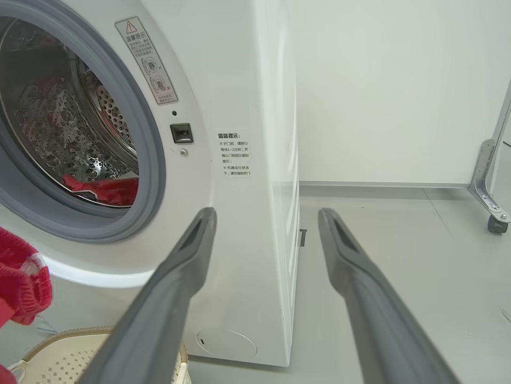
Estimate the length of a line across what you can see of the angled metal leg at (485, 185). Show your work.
Real size ≈ 24.0 cm
Edges: (479, 153), (496, 232)
Size in the image = √((496 − 479)² + (232 − 153)²) = 81 px
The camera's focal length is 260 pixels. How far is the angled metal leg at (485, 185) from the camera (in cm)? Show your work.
Distance from the camera = focal length × real size ÷ size in the image = 260 × 24.0 ÷ 81 = 77.0 cm
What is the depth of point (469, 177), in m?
0.819
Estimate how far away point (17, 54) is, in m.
0.400
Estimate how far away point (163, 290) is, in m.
0.071
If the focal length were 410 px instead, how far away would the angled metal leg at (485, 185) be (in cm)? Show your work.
Distance from the camera = focal length × real size ÷ size in the image = 410 × 24.0 ÷ 81 = 121.5 cm
